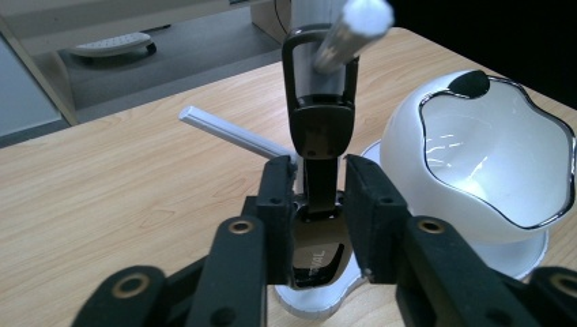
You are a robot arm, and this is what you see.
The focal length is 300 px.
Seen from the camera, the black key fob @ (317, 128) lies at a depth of 0.088 metres.
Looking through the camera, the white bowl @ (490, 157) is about 0.261 metres away.
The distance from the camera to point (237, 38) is 1.753 metres.
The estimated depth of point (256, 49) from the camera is 1.667 metres.
